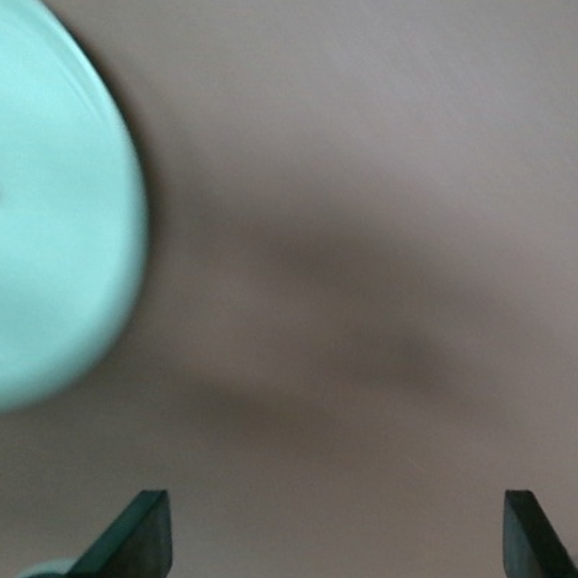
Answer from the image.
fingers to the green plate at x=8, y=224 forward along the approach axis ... 0.10 meters.
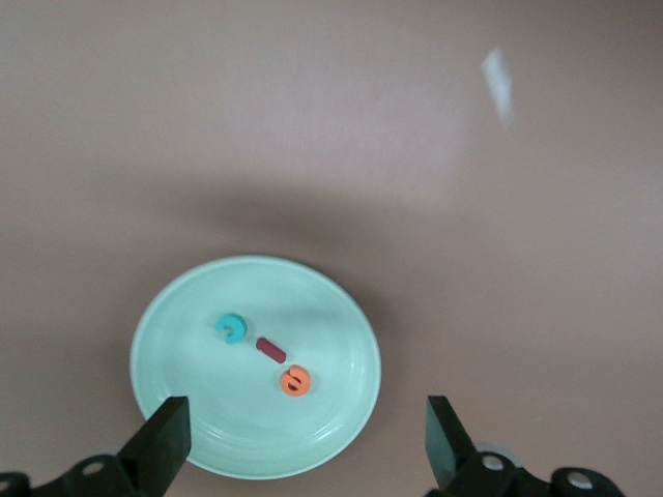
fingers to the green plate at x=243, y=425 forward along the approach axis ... 0.18 meters.
